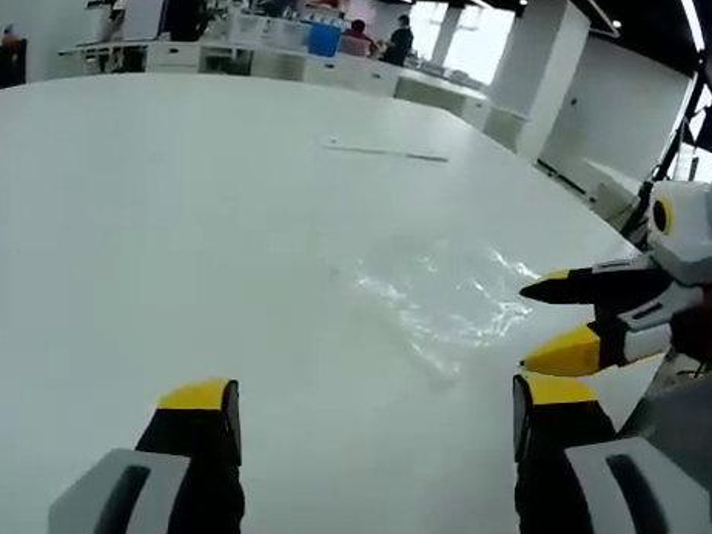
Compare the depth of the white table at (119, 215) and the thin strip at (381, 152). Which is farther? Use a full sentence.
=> Of the two, the white table at (119, 215) and the thin strip at (381, 152), the farther is the thin strip.
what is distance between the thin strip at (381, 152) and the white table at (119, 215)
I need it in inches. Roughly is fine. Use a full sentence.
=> The thin strip at (381, 152) and the white table at (119, 215) sit about 19 inches from each other.
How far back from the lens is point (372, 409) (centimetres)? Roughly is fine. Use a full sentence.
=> In this image, the depth of point (372, 409) is roughly 21 centimetres.
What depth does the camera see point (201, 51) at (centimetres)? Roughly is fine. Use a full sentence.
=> Seen from the camera, point (201, 51) lies at a depth of 165 centimetres.
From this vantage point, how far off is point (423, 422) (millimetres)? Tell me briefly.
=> Looking through the camera, point (423, 422) is about 206 millimetres away.
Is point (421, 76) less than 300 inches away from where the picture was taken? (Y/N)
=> Y
